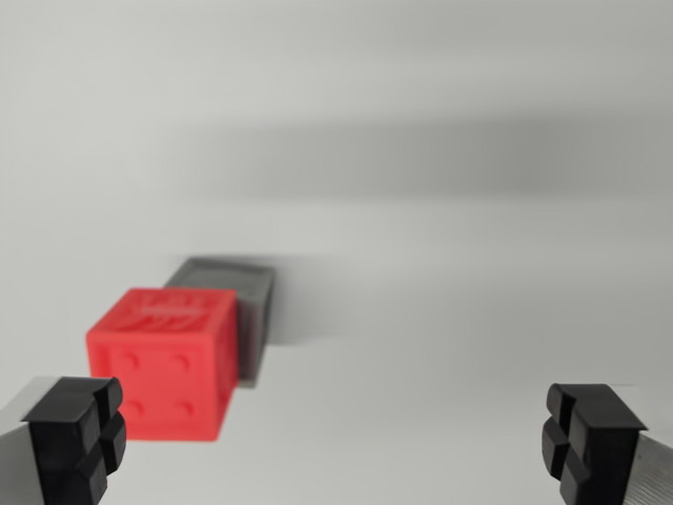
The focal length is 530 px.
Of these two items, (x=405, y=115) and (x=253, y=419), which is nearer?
(x=405, y=115)

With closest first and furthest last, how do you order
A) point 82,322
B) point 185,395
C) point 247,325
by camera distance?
point 185,395 → point 247,325 → point 82,322

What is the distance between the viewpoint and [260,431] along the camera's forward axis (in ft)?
1.207

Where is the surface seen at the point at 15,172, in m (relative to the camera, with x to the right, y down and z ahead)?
(-0.193, -0.048, 0.315)

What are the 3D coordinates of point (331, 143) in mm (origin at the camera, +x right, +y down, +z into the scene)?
(-8, -64, 309)

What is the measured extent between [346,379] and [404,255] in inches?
3.70

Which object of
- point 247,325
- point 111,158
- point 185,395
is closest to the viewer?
point 185,395

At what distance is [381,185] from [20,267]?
228 millimetres

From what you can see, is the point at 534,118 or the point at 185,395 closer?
the point at 185,395

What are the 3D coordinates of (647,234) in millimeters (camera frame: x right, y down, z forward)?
(183, -12, 324)

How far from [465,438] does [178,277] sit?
0.725 ft

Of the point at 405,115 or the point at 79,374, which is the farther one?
the point at 79,374

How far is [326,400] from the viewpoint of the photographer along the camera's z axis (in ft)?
1.181

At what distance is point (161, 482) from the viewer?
0.380 meters

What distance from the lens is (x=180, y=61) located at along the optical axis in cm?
29.6

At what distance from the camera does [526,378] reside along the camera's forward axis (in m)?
0.355

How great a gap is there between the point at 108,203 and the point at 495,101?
0.767 feet

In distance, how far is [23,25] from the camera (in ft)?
0.955

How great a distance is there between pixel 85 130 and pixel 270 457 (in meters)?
0.243

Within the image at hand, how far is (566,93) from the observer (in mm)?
300

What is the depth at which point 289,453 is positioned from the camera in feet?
1.224

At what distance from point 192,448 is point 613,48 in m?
0.362

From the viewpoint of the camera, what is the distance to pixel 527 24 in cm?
29.0
